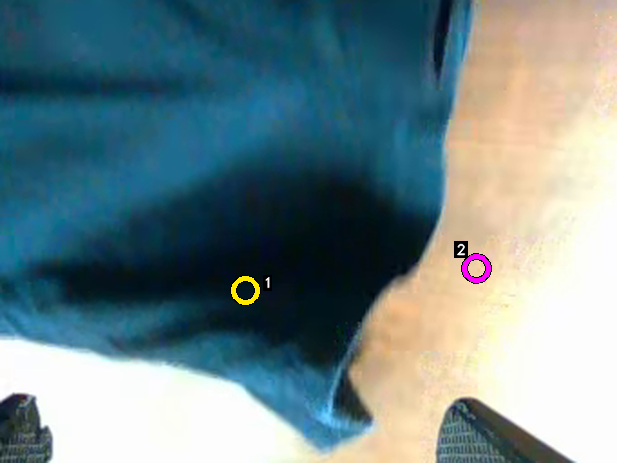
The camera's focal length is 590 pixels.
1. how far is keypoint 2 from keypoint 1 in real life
roughly 3.0 inches
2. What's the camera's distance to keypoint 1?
roughly 8.1 inches
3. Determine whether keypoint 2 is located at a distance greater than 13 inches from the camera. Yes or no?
no
